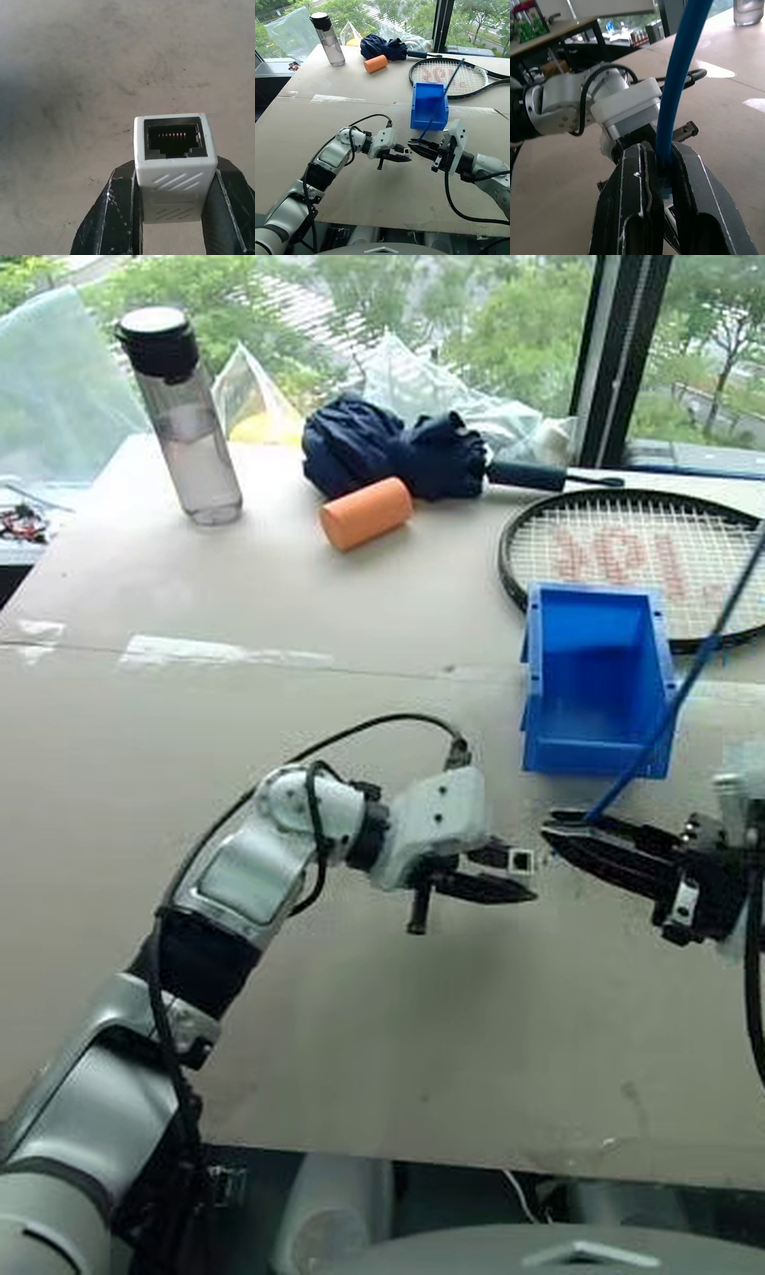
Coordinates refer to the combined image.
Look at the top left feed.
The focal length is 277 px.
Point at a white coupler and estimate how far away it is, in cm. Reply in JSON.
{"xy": [173, 168], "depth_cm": 7.5}
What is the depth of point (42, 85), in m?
0.174
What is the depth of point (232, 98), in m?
0.165
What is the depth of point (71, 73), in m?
0.181
